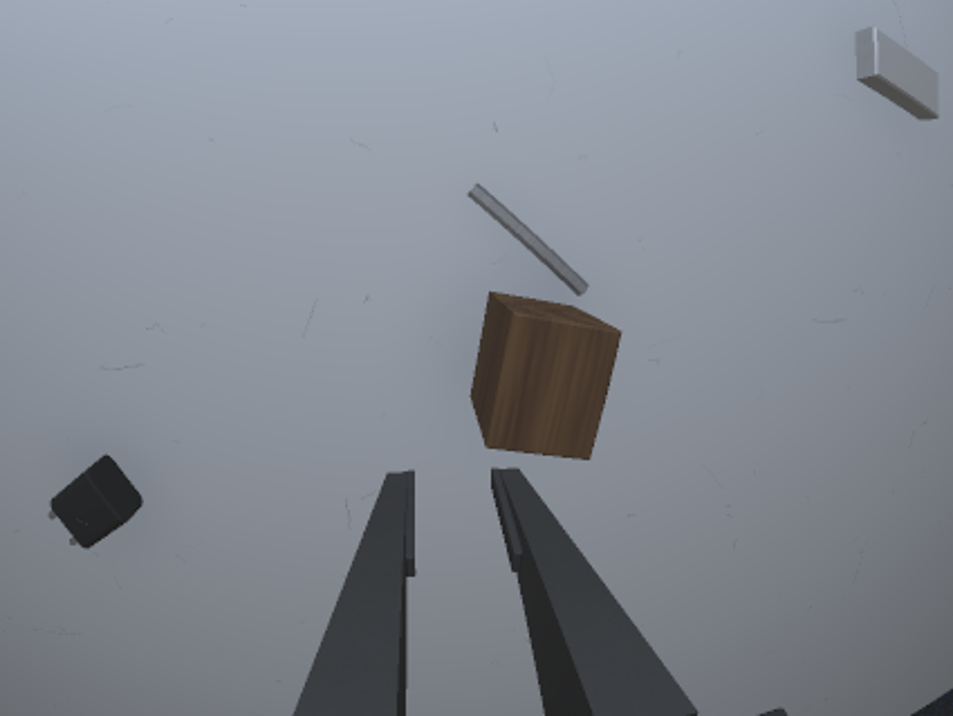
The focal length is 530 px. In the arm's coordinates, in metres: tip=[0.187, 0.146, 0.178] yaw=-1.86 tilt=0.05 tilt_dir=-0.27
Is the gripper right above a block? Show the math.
Block: at (541, 375)
Spot straight below the gripper: (439, 382)
Error right in the image ≈ 0.031 m
Error up in the image ≈ 0.018 m
Image right, in the arm's axes = (cos(yaw), sin(yaw)) = (cos(-1.86), sin(-1.86)) = (-0.285, -0.958)
Image up, in the arm's axes = (-sin(yaw), cos(yaw)) = (0.958, -0.285)
Move = error right · image right + error up · image up = 0.031 · (-0.285, -0.958) + 0.018 · (0.958, -0.285) = (0.008, -0.035) m
New position = tip + move = (0.187, 0.146) + (0.008, -0.035) = (0.195, 0.111) m
Distance to move = √(0.008² + (-0.035)²) = 0.036 m
Lined up (within 0.02 m)? 0.036 ≥ 0.02, so no
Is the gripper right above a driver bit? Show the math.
Driver bit: at (528, 239)
Spot straight below the gripper: (439, 382)
Error right in the image ≈ 0.037 m
Error up in the image ≈ 0.061 m
Image right, in the arm's axes = (cos(yaw), sin(yaw)) = (cos(-1.86), sin(-1.86)) = (-0.285, -0.958)
Image up, in the arm's axes = (-sin(yaw), cos(yaw)) = (0.958, -0.285)
Move = error right · image right + error up · image up = 0.037 · (-0.285, -0.958) + 0.061 · (0.958, -0.285) = (0.048, -0.053) m
New position = tip + move = (0.187, 0.146) + (0.048, -0.053) = (0.235, 0.093) m
Distance to move = √(0.048² + (-0.053)²) = 0.072 m
Lined up (within 0.02 m)? 0.072 ≥ 0.02, so no
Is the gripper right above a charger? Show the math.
Charger: at (95, 503)
Spot straight below the gripper: (439, 382)
Error right in the image ≈ -0.169 m
Error up in the image ≈ -0.049 m
Image right, in the arm's axes = (cos(yaw), sin(yaw)) = (cos(-1.86), sin(-1.86)) = (-0.285, -0.958)
Image up, in the arm's axes = (-sin(yaw), cos(yaw)) = (0.958, -0.285)
Move = error right · image right + error up · image up = -0.169 · (-0.285, -0.958) + (-0.049) · (0.958, -0.285) = (0.001, 0.176) m
New position = tip + move = (0.187, 0.146) + (0.001, 0.176) = (0.188, 0.322) m
Distance to move = √(0.001² + 0.176²) = 0.176 m
Lined up (within 0.02 m)? 0.176 ≥ 0.02, so no
